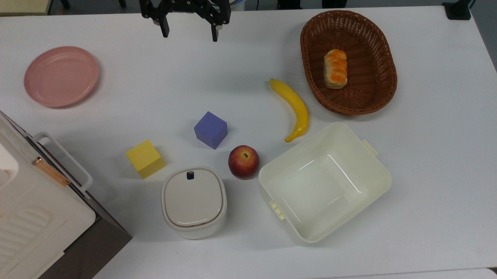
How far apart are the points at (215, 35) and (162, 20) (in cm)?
9.6
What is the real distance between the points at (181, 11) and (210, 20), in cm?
4.9
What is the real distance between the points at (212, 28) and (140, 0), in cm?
12.4
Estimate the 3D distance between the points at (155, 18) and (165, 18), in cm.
2.6
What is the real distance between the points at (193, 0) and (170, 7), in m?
0.040
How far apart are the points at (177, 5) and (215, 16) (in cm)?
6.5
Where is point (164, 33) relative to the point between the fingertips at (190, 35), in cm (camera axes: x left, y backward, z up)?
4.6, 1.2, 0.0
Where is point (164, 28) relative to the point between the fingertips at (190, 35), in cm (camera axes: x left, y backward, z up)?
4.4, 2.0, 0.6
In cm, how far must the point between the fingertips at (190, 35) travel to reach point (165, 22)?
4.9
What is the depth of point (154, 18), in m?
0.594
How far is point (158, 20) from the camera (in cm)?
59.7
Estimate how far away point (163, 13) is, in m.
0.577
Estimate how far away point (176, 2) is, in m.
0.561
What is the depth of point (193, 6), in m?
0.554
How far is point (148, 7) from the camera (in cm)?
57.8
